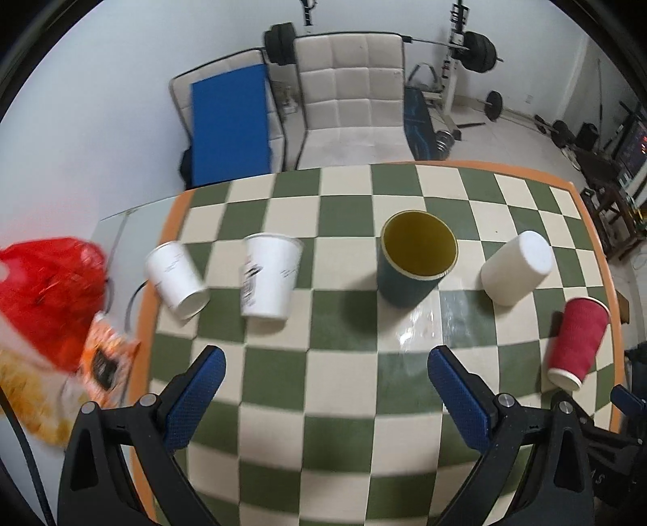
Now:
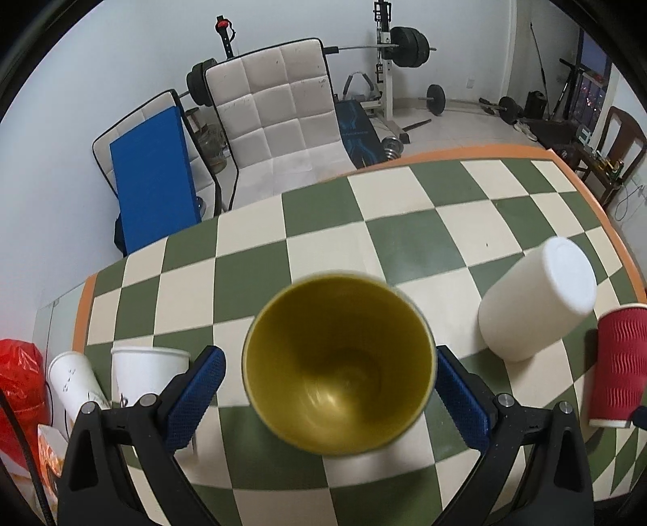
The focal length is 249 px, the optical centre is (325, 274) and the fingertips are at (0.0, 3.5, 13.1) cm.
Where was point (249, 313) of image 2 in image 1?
[344, 235]
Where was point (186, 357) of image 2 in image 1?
[300, 252]
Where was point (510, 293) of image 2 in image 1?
[501, 260]
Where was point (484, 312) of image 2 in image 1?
[485, 270]
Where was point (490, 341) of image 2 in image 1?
[486, 287]
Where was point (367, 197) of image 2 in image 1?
[426, 182]
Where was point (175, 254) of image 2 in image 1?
[282, 187]
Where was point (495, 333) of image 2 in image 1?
[490, 284]
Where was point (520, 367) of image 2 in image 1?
[503, 309]
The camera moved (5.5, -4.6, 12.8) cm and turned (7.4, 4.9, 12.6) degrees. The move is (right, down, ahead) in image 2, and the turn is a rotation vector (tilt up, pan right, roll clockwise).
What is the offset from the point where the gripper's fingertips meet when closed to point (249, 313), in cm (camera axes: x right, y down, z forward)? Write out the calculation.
Match in image 1: (344, 235)
Lens distortion: small
With the camera's turn undone = (344, 235) rotated by (-7.4, -4.9, -12.6) degrees = (317, 266)
Parallax in x = 317 − 249 = 68 px
Pixels from centre = 317 − 325 = -8 px
Depth = (focal length × move right − pixels from centre × move ahead) ÷ parallax = (249 × 5.5 − (-8) × 12.8) ÷ 68 = (1369.5 − (-102.4)) ÷ 68 = 1471.9 ÷ 68 = 21.6 cm
Right of the camera ≈ -6.9 cm
Down from the camera ≈ 3.5 cm
Offset = (right, down, depth) − fingertips = (-6.9, 3.5, 21.6) − (0.0, 3.5, 13.1) = (-6.9, 0.0, 8.5) cm
Between the fingers? no
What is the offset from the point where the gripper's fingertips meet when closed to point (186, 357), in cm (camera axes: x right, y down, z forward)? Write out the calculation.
Match in image 1: (300, 252)
Lens distortion: too large to triangulate
Depth by eye ≈ 17.0 cm
Right of the camera ≈ -11.3 cm
Down from the camera ≈ 6.7 cm
Offset = (right, down, depth) − fingertips = (-11.3, 6.7, 17.0) − (0.0, 3.5, 13.1) = (-11.3, 3.2, 3.9) cm
Between the fingers? no
